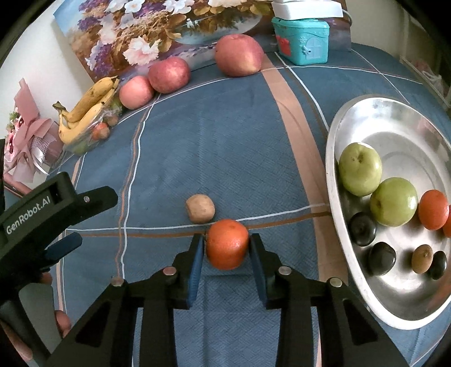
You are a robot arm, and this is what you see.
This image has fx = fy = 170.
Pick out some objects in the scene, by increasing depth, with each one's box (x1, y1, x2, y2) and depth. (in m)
- green fruit: [338, 143, 382, 197], 0.087 m
- black oval fruit: [348, 212, 377, 247], 0.093 m
- small brown nut: [186, 194, 215, 224], 0.140 m
- red apple: [215, 34, 264, 77], 0.187 m
- red apple: [148, 56, 191, 94], 0.231 m
- red apple: [119, 75, 154, 110], 0.252 m

